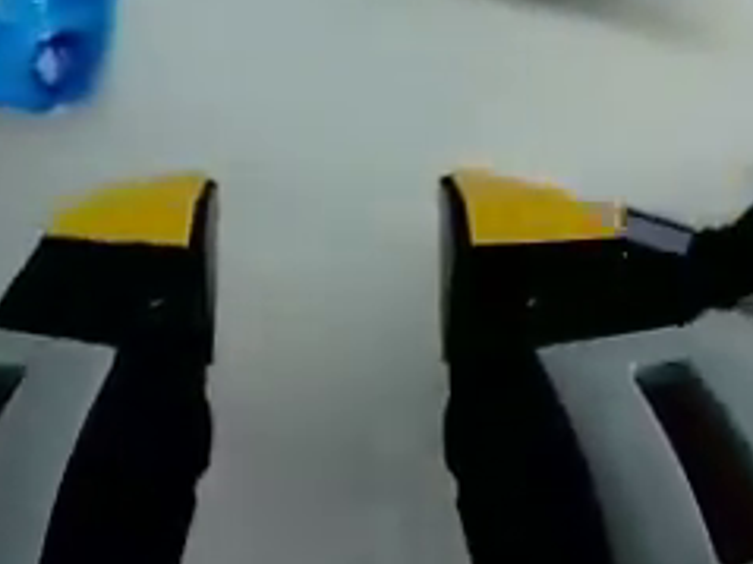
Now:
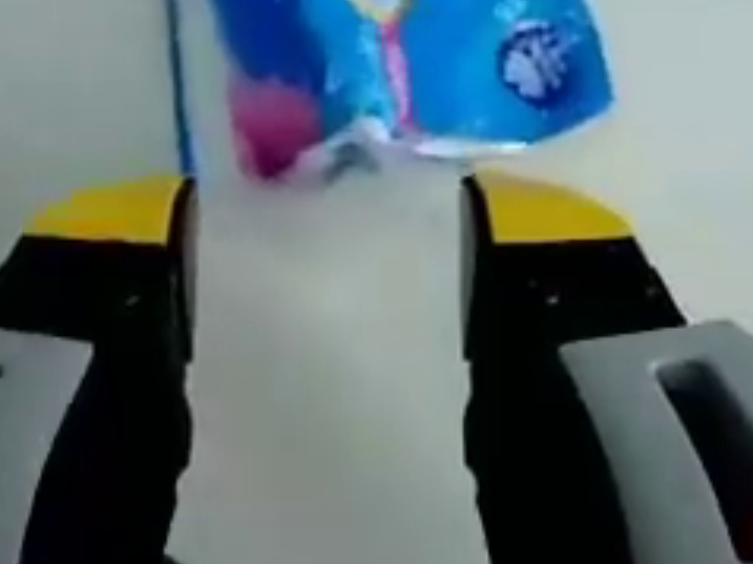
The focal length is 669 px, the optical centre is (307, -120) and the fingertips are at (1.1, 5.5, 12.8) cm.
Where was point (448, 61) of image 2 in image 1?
[0, 45]
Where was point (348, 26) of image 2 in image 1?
out of view
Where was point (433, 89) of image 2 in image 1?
out of view
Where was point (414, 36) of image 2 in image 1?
out of view
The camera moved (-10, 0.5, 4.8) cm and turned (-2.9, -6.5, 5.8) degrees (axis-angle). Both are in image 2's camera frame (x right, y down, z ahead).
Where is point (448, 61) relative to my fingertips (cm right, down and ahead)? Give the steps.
Same point in image 1: (0, 45)
Lens distortion: too large to triangulate
Depth ~ 14.7 cm
Right of the camera ~ 3.3 cm
Down from the camera ~ 4.2 cm
From the fingertips = (right, down, depth) - fingertips = (3.3, 4.2, 14.7) - (1.1, 5.5, 12.8) = (2.2, -1.3, 1.9) cm
If I closed now, would that point be between the fingertips? no
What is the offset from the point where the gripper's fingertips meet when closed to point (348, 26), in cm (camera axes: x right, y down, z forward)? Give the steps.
Same point in image 1: out of view, so can't triangulate
Depth ~ 14.5 cm
Right of the camera = (x - centre x) * depth / focal length = (348 - 307) * 14.5 / 669 = 0.9 cm
Down from the camera = (y - centre y) * depth / focal length = (26 - (-120)) * 14.5 / 669 = 3.2 cm
From the fingertips = (right, down, depth) - fingertips = (0.9, 3.2, 14.5) - (1.1, 5.5, 12.8) = (-0.2, -2.3, 1.7) cm
If I closed now, would that point be between the fingertips? no
